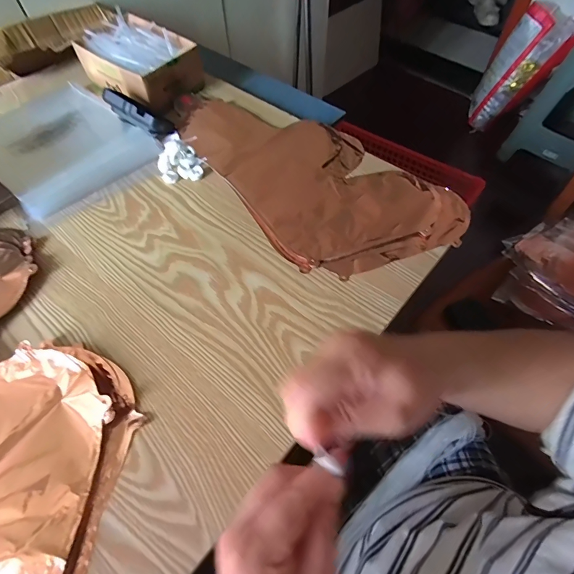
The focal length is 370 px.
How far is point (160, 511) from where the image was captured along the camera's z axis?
317 mm

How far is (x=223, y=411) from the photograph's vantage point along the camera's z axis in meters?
0.361

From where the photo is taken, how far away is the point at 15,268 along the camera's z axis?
0.446 metres

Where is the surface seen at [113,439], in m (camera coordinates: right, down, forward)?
(-0.166, 0.145, 0.349)

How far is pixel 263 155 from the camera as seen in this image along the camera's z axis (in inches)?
21.70

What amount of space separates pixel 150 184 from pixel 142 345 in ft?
0.846

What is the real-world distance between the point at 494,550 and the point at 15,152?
750mm

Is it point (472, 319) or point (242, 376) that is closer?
point (242, 376)

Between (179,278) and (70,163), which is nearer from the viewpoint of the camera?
(179,278)

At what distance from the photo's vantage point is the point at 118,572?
0.972 ft

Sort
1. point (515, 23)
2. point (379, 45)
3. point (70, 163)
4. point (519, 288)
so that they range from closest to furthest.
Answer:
1. point (70, 163)
2. point (519, 288)
3. point (515, 23)
4. point (379, 45)

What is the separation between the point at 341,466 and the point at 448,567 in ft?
0.595

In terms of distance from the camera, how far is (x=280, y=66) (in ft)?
4.025

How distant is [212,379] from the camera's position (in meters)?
0.379

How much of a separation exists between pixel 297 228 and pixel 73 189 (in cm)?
33.5

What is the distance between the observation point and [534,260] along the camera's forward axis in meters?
0.737

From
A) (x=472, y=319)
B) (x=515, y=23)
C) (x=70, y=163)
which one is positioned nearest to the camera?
(x=70, y=163)

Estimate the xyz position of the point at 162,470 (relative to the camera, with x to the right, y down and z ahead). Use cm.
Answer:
(-11.4, 16.8, 33.4)

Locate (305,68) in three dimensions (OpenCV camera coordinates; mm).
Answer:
(62, -750, 1252)

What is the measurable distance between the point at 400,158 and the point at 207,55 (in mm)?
538

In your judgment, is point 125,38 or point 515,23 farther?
point 515,23

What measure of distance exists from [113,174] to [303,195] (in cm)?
29.0

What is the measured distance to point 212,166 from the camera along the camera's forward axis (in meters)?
0.550
